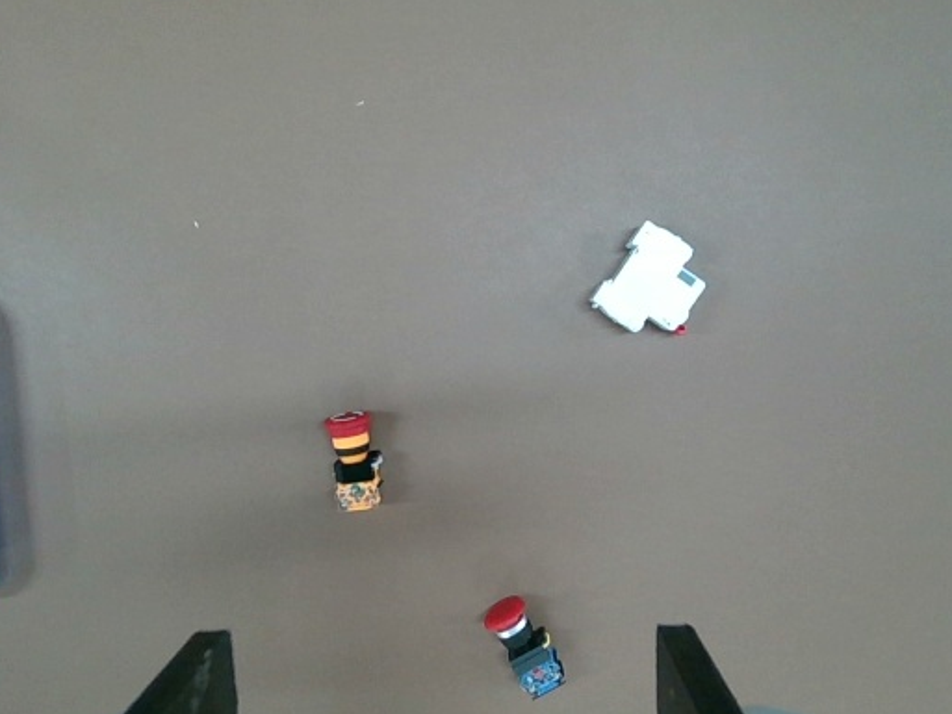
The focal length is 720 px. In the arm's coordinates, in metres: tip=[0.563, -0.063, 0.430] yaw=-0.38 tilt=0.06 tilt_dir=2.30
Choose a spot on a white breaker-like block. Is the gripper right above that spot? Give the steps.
White breaker-like block: pixel (650, 288)
Spot straight below the gripper: (503, 404)
Offset right in the picture ≈ 0.115 m
Offset up in the picture ≈ 0.092 m
Picture right, in the arm's axes = (cos(yaw), sin(yaw)) = (cos(-0.38), sin(-0.38)) = (0.929, -0.371)
Picture up, in the arm's axes = (-sin(yaw), cos(yaw)) = (0.371, 0.929)
Move = offset right × picture right + offset up × picture up = 0.115 × (0.929, -0.371) + 0.092 × (0.371, 0.929) = (0.141, 0.043) m
Goal = tip + move = (0.563, -0.063) + (0.141, 0.043) = (0.704, -0.020) m
Length of the move = √(0.141² + 0.043²) = 0.147 m
Lined up (within 0.02 m)? 0.147 ≥ 0.02, so no
